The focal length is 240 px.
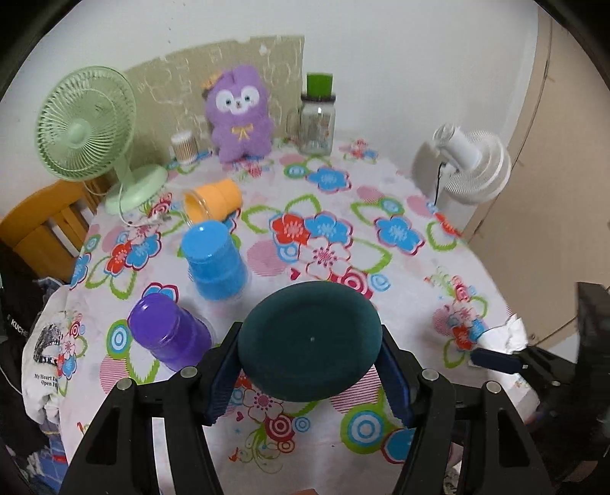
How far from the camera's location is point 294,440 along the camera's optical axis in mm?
180

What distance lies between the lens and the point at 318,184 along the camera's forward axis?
415 mm

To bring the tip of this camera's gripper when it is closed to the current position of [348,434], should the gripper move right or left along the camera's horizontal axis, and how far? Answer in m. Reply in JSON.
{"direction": "right", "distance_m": 0.041}

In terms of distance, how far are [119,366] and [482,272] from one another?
0.55 meters

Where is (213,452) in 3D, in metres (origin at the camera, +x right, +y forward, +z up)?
(-0.094, 0.165, -0.187)

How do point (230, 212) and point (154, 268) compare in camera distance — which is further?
point (230, 212)

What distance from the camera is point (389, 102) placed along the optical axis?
0.55m

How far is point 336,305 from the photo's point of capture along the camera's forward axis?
0.320 feet

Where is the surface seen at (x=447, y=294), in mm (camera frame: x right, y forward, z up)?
(194, 281, -40)

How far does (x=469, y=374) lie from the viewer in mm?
212

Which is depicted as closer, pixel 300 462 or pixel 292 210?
pixel 300 462

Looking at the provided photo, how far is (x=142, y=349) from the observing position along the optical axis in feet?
0.73

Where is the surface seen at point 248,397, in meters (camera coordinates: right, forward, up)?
(-0.060, 0.205, -0.133)

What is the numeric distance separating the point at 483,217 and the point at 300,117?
118.4cm

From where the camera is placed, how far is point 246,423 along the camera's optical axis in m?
0.19

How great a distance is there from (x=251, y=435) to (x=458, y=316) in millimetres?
285

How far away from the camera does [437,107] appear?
0.58 m

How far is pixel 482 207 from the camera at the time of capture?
101.9 cm

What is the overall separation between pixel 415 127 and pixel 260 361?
84.6 centimetres

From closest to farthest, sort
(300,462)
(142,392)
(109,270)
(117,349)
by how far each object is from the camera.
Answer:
(142,392)
(300,462)
(117,349)
(109,270)

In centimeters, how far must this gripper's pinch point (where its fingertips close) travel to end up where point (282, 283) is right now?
16.1

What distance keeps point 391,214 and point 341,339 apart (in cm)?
33.2

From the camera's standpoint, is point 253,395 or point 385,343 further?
point 253,395

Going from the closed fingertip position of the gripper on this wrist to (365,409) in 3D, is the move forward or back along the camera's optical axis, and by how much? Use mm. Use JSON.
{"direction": "forward", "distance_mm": 69}

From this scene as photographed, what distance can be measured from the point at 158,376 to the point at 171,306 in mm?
109

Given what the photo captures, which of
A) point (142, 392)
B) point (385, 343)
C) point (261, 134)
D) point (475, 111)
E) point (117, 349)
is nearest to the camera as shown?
point (142, 392)

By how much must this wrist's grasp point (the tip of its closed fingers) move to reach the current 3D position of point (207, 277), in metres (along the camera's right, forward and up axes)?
(-0.104, 0.101, 0.022)
